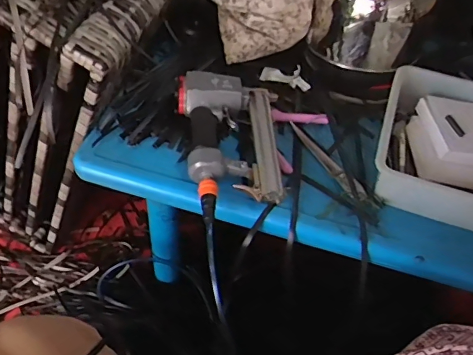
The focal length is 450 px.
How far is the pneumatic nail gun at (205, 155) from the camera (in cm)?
68.1
